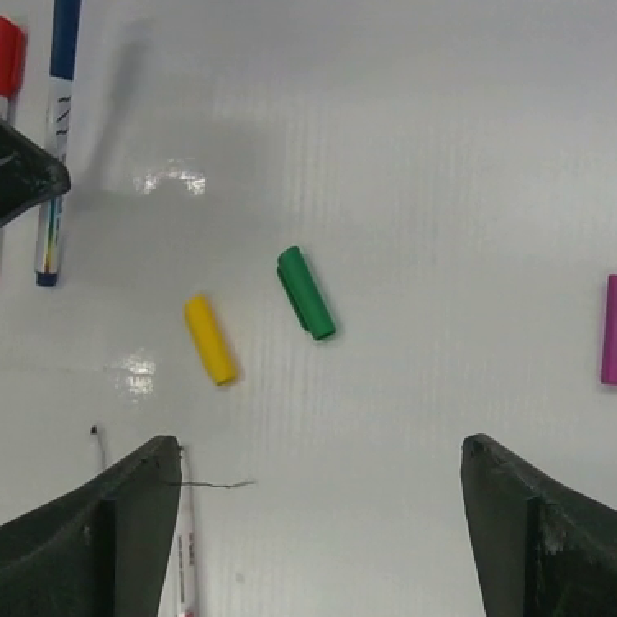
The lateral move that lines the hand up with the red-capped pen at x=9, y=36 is 16.5 cm left.
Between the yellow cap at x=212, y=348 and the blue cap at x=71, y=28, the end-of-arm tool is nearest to the yellow cap.
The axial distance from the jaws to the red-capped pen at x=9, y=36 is 27.1 cm.
